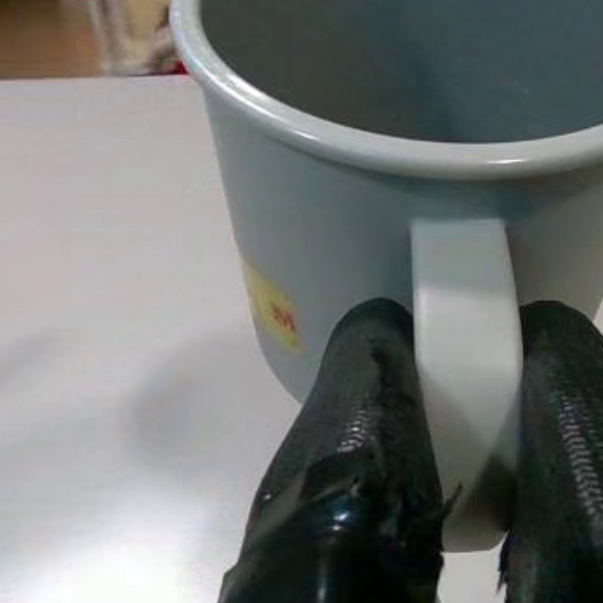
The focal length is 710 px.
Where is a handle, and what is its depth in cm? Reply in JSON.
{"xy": [464, 292], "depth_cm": 8.2}
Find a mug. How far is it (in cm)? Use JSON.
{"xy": [449, 80], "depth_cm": 16.2}
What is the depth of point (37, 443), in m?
0.256
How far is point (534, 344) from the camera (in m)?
0.079
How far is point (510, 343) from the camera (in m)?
0.078
